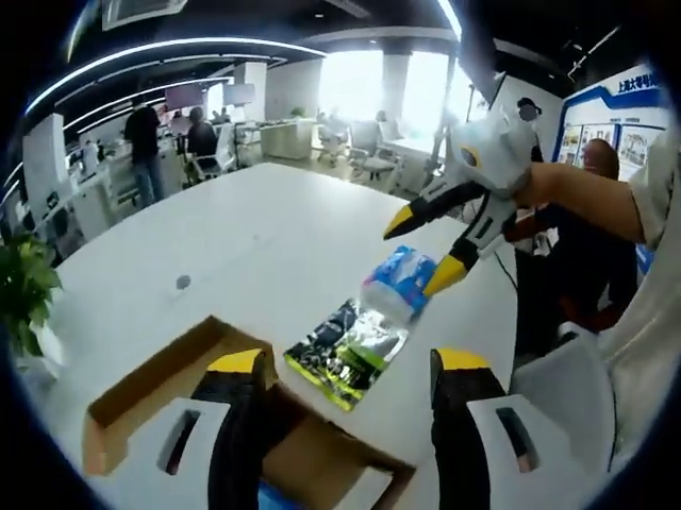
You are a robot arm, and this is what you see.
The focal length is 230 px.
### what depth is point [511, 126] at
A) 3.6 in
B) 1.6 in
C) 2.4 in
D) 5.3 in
D) 5.3 in

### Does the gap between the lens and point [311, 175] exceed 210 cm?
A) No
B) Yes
A) No

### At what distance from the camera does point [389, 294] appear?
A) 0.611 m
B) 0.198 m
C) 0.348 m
C) 0.348 m

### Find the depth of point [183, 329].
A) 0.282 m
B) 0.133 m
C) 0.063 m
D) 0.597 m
A) 0.282 m

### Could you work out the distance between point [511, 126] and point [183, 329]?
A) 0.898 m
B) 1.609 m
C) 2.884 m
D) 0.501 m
D) 0.501 m

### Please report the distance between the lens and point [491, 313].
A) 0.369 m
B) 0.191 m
A) 0.369 m

